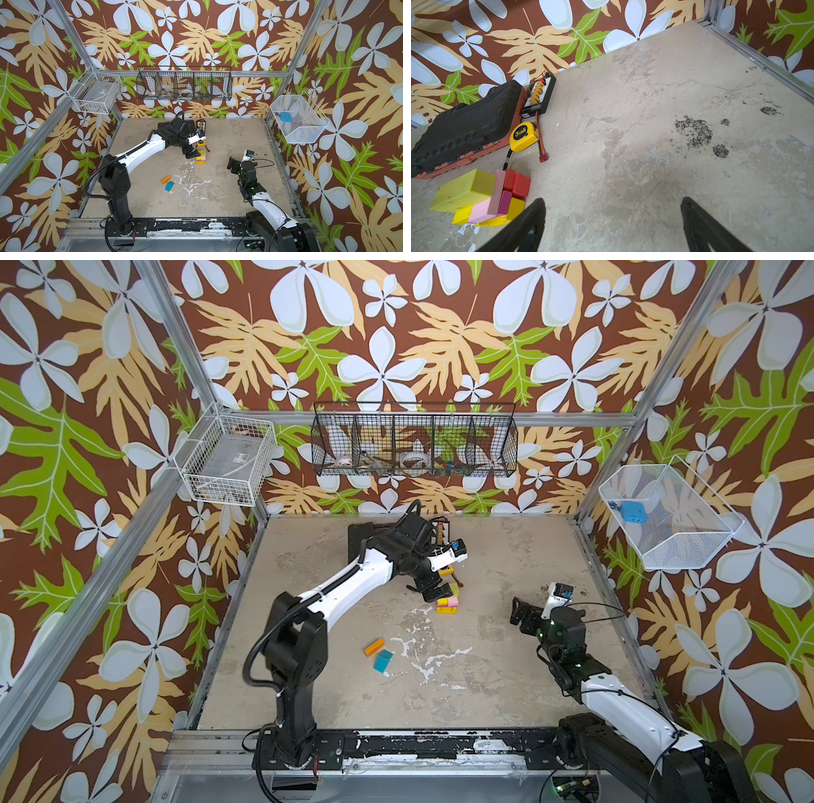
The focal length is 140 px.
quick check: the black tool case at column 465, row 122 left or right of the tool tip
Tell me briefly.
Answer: Left!
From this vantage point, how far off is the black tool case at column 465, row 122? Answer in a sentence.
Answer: The camera is 0.340 m from the black tool case at column 465, row 122.
